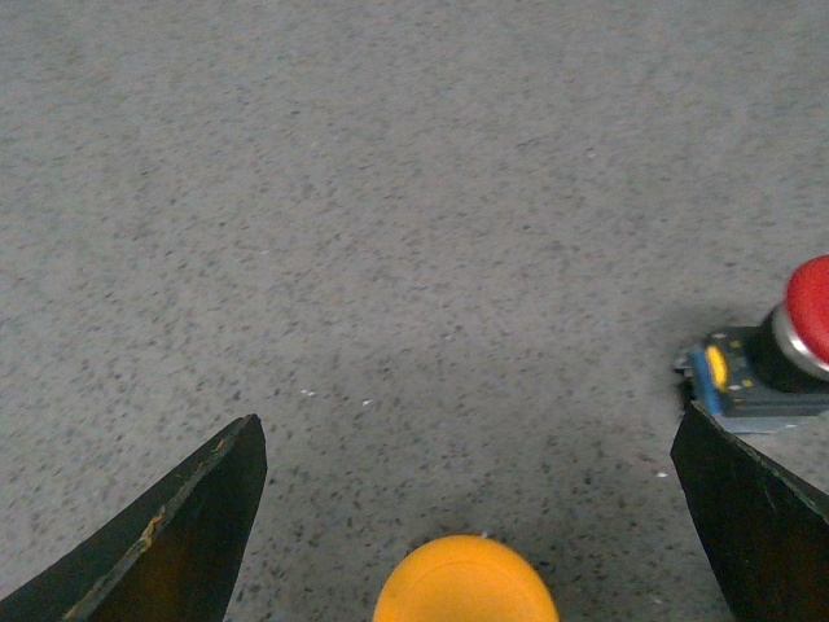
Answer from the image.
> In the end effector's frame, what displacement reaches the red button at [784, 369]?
Right 98 mm / down 21 mm / forward 43 mm.
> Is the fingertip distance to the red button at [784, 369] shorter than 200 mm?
Yes.
